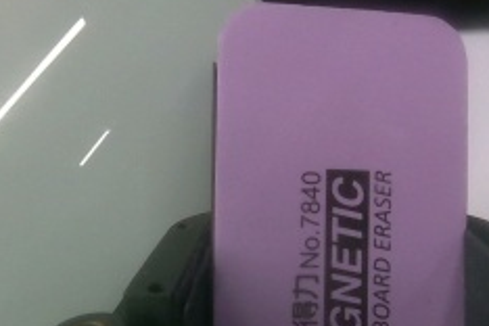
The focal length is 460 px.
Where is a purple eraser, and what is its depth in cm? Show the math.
Pixel: (341, 141)
Edge pixels: (214, 237), (462, 237)
Size in the image = 462 - 214 = 248 px
Actual size ≈ 4.5 cm
Depth = focal length × actual size / size in the image = 460 × 4.5 / 248 = 8.3 cm
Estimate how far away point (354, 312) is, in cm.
7.9
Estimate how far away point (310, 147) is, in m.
0.081
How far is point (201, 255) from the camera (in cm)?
8.1
